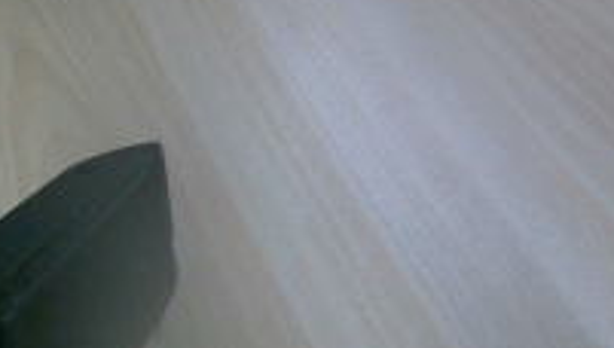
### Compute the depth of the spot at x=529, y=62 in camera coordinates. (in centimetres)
Approximately 18.4 centimetres

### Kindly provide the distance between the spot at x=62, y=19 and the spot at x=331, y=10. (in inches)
Approximately 3.4 inches

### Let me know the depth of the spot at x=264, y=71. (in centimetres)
Approximately 20.1 centimetres

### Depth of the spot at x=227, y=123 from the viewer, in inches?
Approximately 7.7 inches

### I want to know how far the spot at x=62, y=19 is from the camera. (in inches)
Approximately 8.9 inches

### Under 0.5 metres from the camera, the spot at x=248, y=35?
Yes

